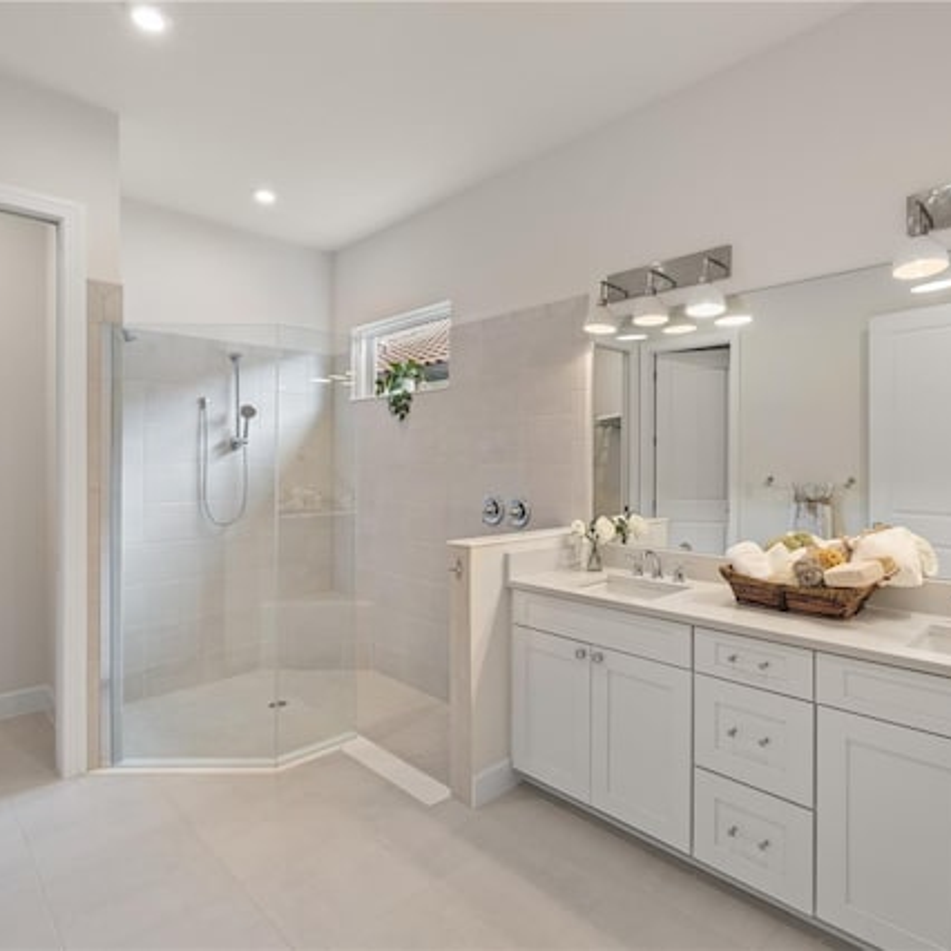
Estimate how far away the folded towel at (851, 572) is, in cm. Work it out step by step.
Edges: (823, 576), (885, 573)
Actual size ~ 18.1 cm
Size in the image = sqrt((885 - 823)**2 + (576 - 573)**2) = 62 px
Focal length ~ 610 px
Depth = focal length * actual size / size in the image = 610 * 18.1 / 62 = 178.1 cm
